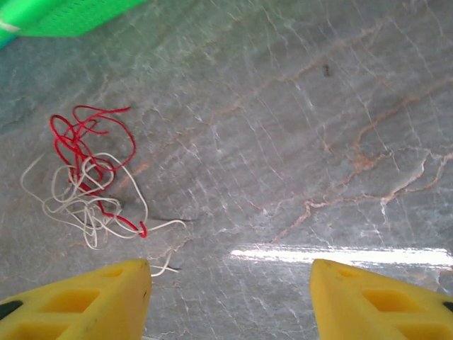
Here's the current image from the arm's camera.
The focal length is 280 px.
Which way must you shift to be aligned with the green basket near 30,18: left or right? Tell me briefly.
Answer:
To grasp the green basket near 30,18, the jaws have to slide left.
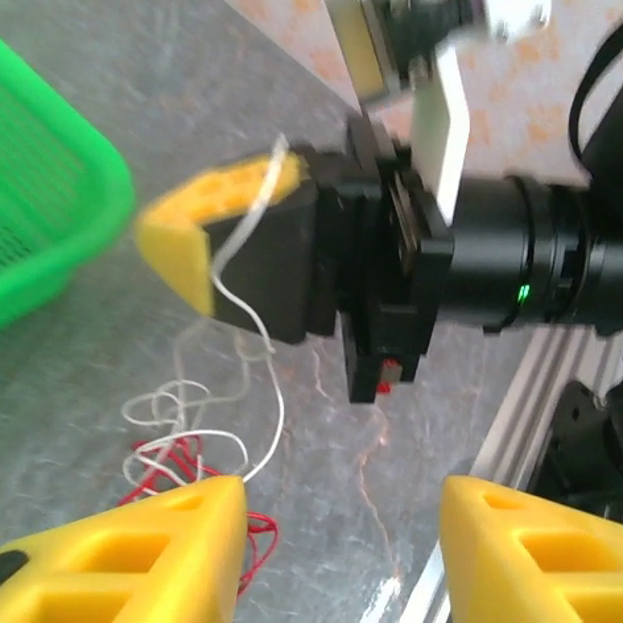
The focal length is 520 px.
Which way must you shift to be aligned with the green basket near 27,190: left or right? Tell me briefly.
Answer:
To grasp the green basket near 27,190, the jaws have to slide left.
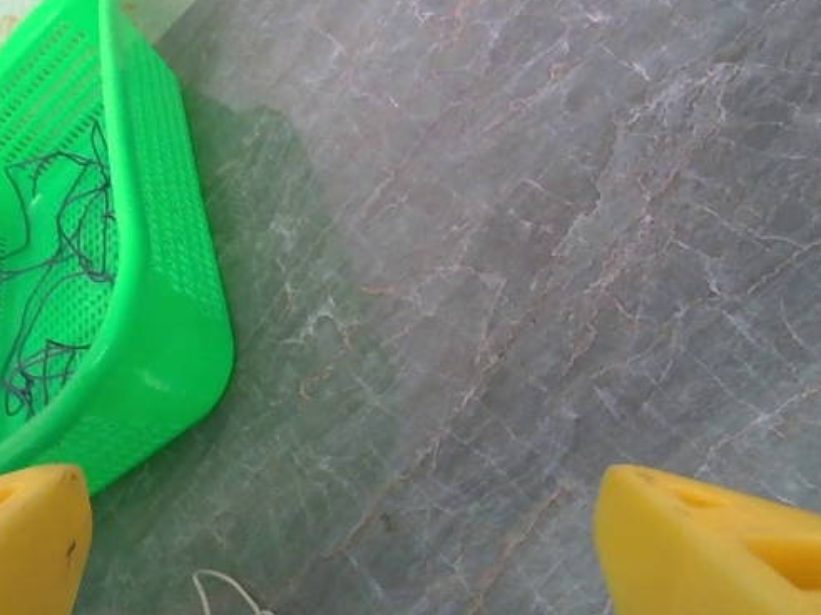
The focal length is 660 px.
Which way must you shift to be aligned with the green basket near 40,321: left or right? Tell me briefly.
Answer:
To grasp the green basket near 40,321, the jaws have to slide left.
